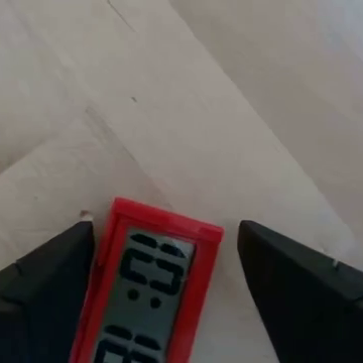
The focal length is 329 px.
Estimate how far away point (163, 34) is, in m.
0.114
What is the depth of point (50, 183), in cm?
10.7
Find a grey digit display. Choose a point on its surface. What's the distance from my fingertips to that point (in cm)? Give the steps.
Where the fingertips would meet: pixel (170, 236), depth ≈ 10.9 cm
Grey digit display: pixel (150, 288), depth ≈ 9.6 cm
Forward = object depth - fingertip depth = 9.6 - 10.9 = -1.3 cm
Right of the fingertips ≈ -0.7 cm
Down from the fingertips ≈ 1.3 cm
Distance = √(forward² + right² + down²) = √((-1.3)² + (-0.7)² + 1.3²) = 2.0 cm
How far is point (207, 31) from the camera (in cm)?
11.6
